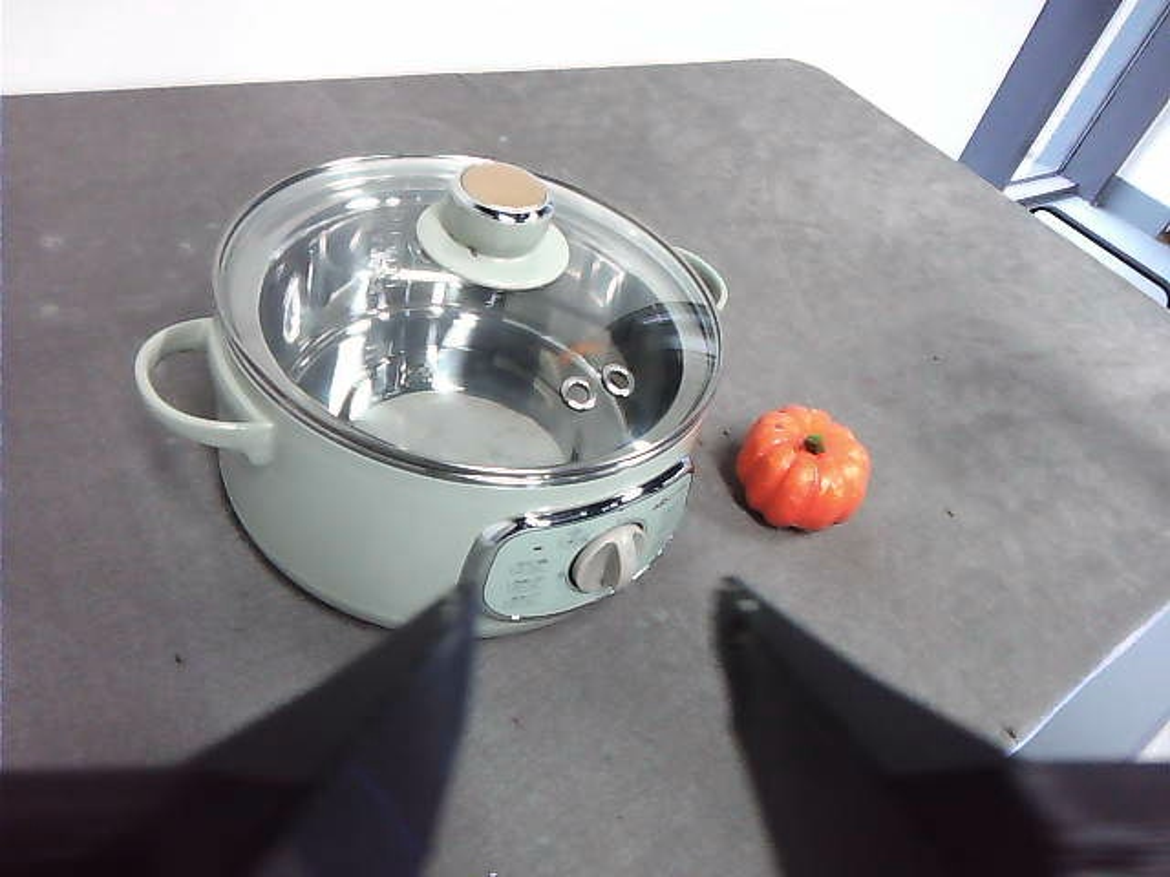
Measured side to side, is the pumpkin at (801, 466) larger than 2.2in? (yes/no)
Yes.
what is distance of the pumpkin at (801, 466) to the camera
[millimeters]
~501mm.
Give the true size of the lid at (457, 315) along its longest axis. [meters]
~0.236m.
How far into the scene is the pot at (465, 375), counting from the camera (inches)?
~20.8in.
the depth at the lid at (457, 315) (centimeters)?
~49.4cm.
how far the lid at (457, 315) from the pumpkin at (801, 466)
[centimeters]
~22.6cm.
